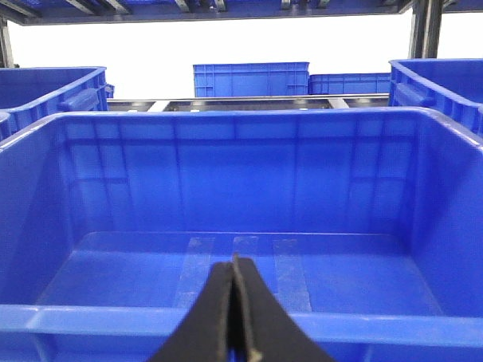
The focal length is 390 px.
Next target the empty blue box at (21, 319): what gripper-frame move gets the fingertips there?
Left: 91mm / down: 43mm / forward: 39mm.
